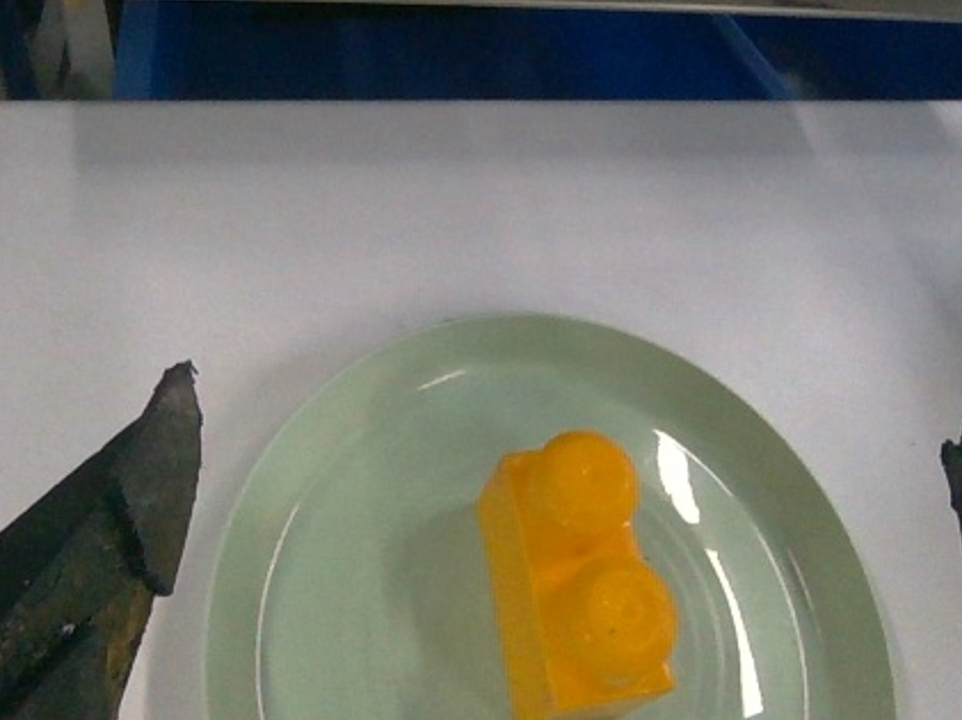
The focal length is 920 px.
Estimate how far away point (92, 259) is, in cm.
29.8
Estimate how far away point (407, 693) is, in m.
0.23
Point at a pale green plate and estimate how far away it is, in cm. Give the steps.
Position in the image: (353, 632)
Endpoints: (225, 541), (848, 541)
Size in pixels = 848 - 225 = 623 px
True size ≈ 17.5 cm
Distance from the camera = focal length × true size / size in pixels = 920 × 17.5 / 623 = 25.8 cm
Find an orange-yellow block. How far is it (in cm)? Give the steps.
Position in the image: (586, 613)
Endpoints: (554, 439), (603, 716)
Size in pixels = √((603 - 554)² + (716 - 439)²) = 281 px
True size ≈ 6.3 cm
Distance from the camera = focal length × true size / size in pixels = 920 × 6.3 / 281 = 20.6 cm
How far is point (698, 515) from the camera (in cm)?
27.9
